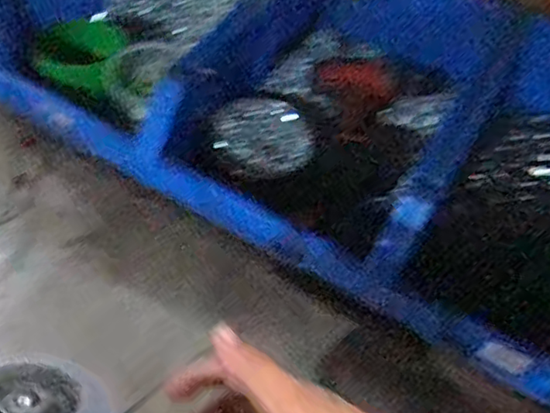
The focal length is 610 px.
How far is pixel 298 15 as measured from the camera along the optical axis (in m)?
0.85

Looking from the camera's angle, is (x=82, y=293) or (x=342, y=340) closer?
(x=342, y=340)

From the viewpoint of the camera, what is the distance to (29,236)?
84.9 centimetres

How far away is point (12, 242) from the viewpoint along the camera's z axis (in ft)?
2.77

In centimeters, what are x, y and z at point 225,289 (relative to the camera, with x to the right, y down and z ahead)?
(-6.6, 11.0, 81.3)

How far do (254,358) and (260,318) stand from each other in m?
0.46

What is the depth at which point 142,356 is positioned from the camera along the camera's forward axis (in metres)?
0.87

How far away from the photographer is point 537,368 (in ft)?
2.00

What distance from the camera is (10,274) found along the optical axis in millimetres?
843

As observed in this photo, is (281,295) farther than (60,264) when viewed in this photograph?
No

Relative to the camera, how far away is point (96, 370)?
0.86 meters

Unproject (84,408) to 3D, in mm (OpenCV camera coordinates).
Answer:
(-103, 109, 325)

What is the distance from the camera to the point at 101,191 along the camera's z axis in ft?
2.72

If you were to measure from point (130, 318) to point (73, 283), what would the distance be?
0.313 feet

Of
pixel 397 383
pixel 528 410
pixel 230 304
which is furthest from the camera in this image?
pixel 230 304

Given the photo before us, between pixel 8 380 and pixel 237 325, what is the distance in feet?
1.68

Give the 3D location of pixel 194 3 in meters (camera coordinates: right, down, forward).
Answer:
(-0.127, -0.318, 0.950)

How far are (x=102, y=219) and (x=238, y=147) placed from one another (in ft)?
0.75

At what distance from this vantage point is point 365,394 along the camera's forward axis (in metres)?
0.77

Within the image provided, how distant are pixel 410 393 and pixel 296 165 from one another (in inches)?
11.58

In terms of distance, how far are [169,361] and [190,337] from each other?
0.05 m

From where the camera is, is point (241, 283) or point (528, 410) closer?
point (528, 410)

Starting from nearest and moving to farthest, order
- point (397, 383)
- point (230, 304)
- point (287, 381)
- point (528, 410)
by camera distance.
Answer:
point (287, 381) < point (528, 410) < point (397, 383) < point (230, 304)
